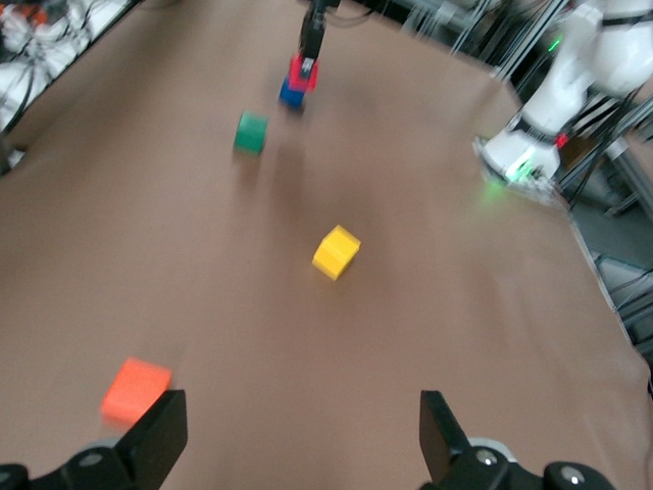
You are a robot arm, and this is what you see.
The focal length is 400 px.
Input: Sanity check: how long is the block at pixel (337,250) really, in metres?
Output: 0.077 m end to end.
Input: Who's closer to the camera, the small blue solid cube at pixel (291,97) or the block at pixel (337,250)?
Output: The block is in front.
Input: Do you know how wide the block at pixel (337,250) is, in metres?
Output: 0.053 m wide.
